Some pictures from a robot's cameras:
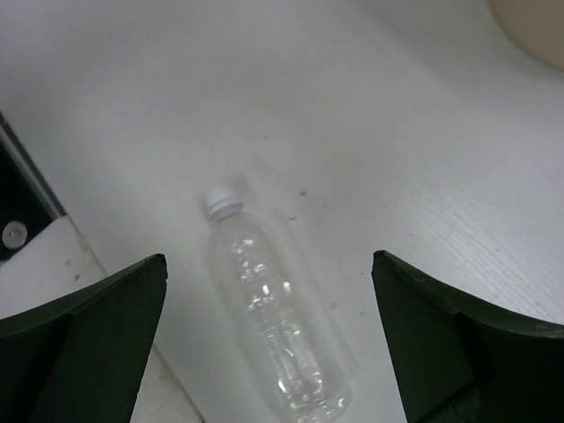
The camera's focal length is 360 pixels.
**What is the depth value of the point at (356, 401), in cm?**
30.6 centimetres.

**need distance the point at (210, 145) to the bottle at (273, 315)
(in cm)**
18.0 centimetres.

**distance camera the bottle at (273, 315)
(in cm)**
32.8 centimetres.

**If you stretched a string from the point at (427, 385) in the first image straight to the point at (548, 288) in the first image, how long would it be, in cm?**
28.1 centimetres.

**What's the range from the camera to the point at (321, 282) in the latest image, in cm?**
32.7 centimetres.

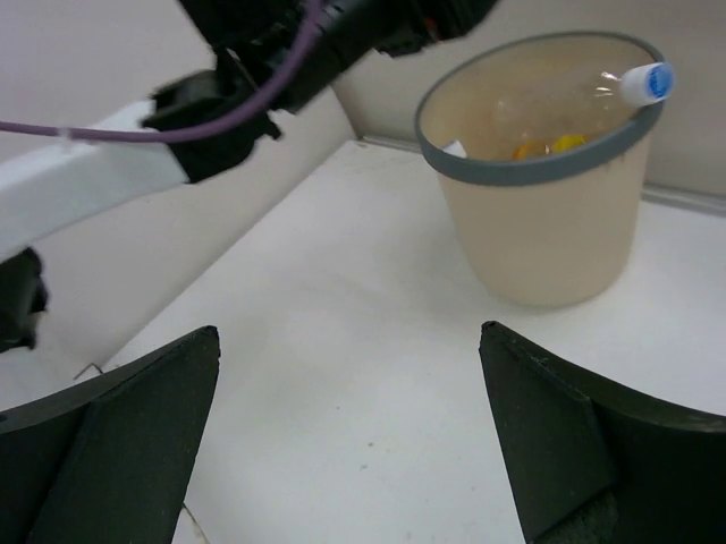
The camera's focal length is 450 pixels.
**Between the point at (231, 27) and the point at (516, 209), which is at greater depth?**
The point at (516, 209).

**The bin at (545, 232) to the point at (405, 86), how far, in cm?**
54.0 centimetres.

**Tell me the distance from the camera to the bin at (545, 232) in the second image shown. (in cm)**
44.4 centimetres.

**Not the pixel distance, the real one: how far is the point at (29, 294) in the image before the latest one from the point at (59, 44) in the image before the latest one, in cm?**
28.9 centimetres.

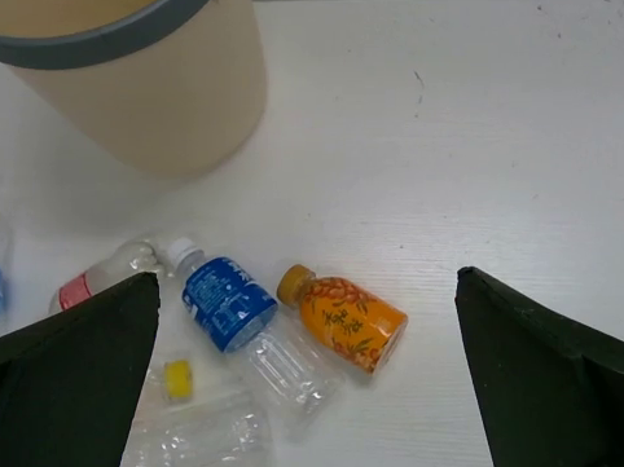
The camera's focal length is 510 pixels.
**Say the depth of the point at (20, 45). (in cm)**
33.0 centimetres.

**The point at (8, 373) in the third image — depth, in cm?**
8.2 centimetres.

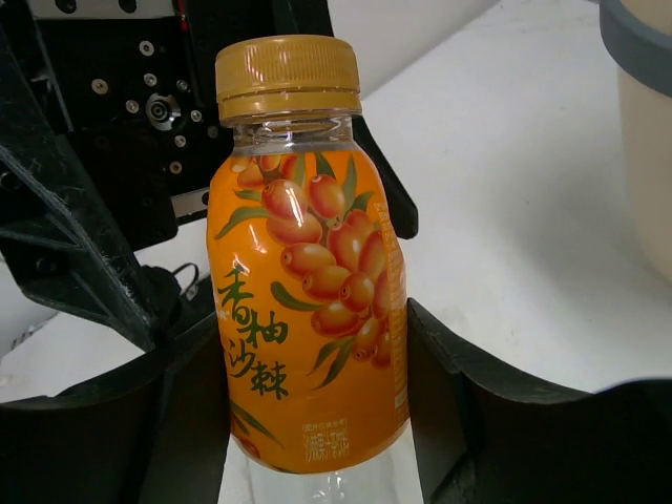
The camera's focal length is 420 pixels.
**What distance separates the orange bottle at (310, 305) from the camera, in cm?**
10.3 centimetres.

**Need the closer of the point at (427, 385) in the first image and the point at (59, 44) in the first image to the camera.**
The point at (427, 385) in the first image.

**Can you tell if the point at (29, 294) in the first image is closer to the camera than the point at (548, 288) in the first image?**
No.

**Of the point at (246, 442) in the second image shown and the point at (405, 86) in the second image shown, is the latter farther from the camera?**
Yes.

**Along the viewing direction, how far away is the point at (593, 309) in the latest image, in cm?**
37.0 centimetres.

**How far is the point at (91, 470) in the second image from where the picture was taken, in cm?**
8.0 centimetres.

